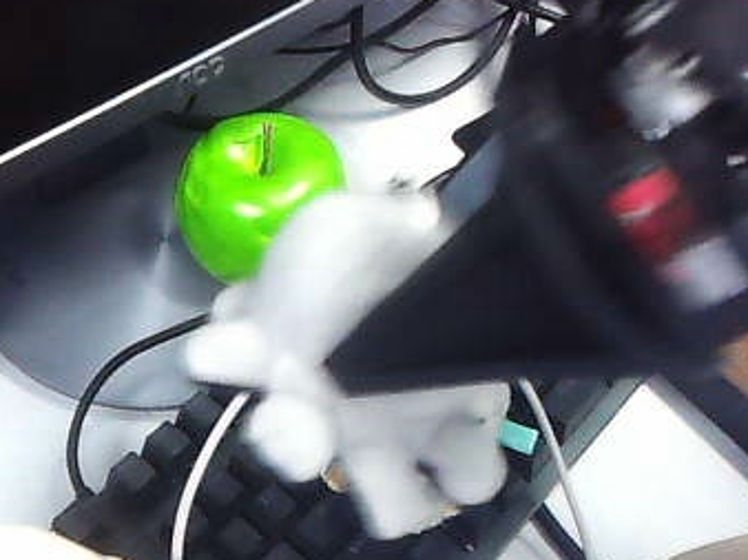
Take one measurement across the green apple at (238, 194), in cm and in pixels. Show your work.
Real size ≈ 7.8 cm
Edge pixels: (189, 244), (309, 124)
Size in pixels = √((309 − 189)² + (244 − 124)²) = 170 px
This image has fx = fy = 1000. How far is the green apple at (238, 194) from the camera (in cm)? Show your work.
Depth = focal length × real size / size in pixels = 1000 × 7.8 / 170 = 45.9 cm
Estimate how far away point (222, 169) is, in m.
0.45
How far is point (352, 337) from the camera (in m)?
0.22
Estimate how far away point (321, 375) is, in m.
0.23
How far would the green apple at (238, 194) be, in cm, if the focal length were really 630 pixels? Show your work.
Depth = focal length × real size / size in pixels = 630 × 7.8 / 170 = 28.9 cm
